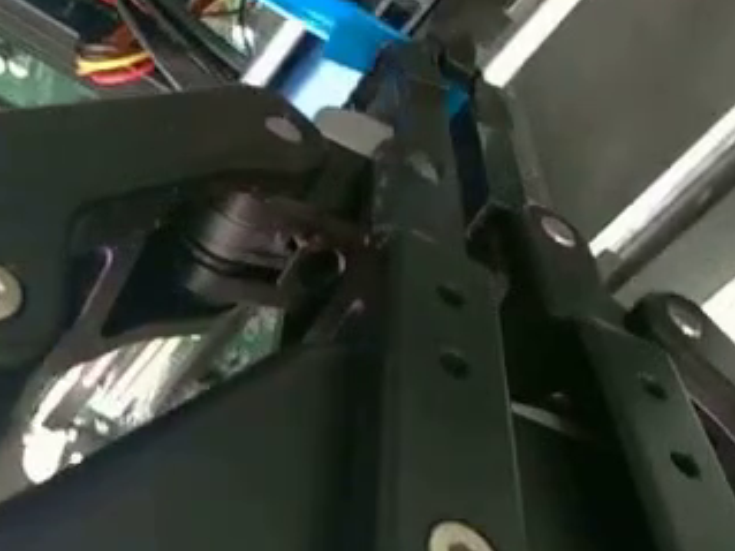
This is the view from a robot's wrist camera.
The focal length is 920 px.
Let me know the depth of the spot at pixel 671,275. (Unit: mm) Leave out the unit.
192
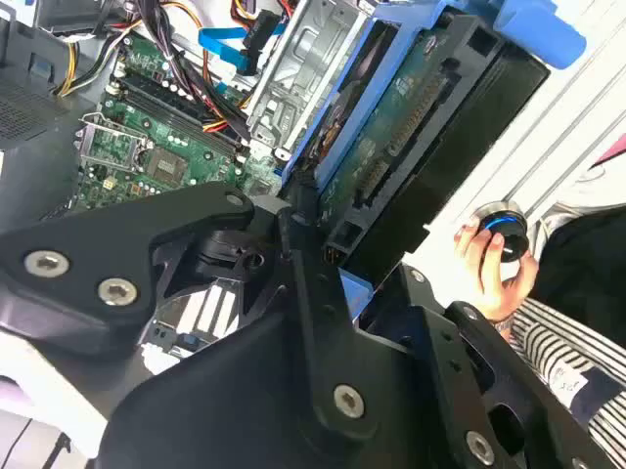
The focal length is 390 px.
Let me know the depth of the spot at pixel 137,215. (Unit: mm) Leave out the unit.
83
